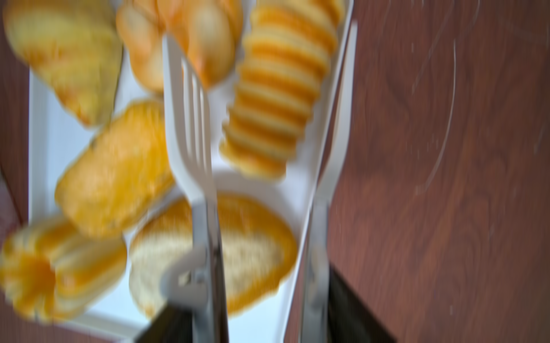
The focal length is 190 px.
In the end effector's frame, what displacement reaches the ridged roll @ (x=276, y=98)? right by 0.6 cm, up by 6.9 cm, forward by 7.1 cm
